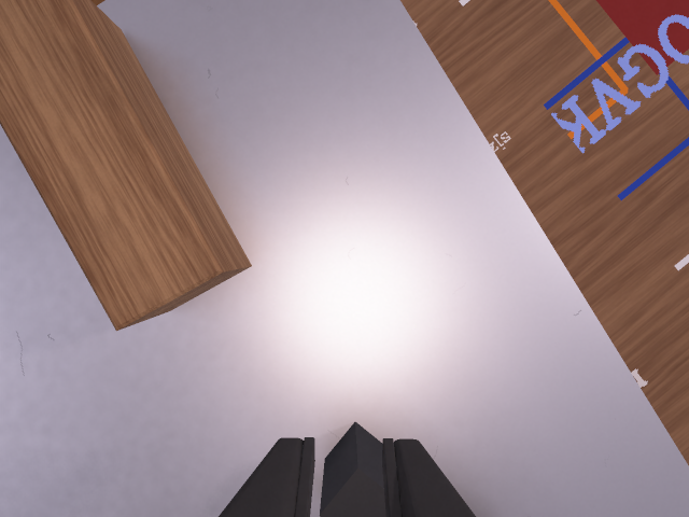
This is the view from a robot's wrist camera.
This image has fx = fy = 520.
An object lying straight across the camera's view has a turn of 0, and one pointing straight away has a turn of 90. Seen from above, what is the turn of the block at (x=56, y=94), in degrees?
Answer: 61
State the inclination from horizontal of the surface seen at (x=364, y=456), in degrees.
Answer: 90
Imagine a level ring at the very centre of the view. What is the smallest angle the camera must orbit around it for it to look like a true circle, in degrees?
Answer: 1
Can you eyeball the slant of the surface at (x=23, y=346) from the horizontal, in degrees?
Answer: 0
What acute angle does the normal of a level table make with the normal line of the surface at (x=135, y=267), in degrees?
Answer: 0
